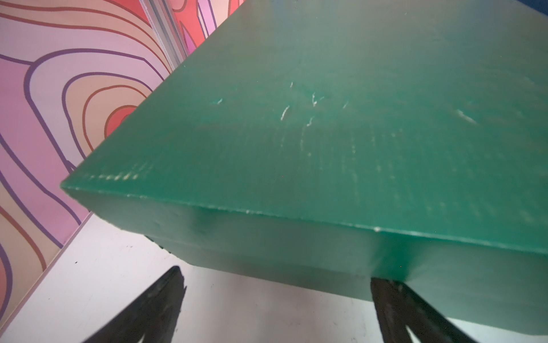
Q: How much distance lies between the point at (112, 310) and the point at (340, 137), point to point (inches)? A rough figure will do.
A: 8
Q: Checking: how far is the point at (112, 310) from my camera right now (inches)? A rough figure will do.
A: 6
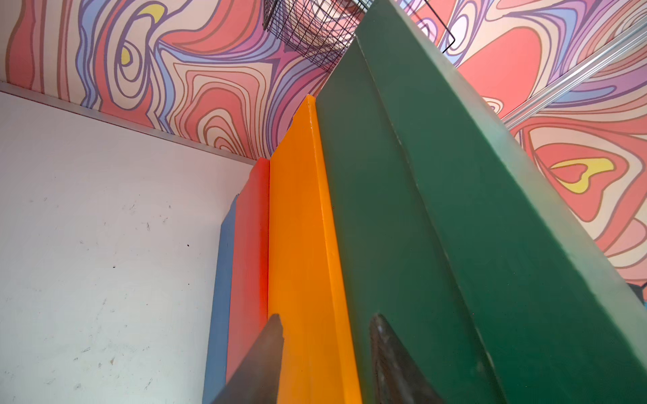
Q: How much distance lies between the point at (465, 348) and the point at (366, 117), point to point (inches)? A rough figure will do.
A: 6
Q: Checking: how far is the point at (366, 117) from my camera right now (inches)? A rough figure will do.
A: 7
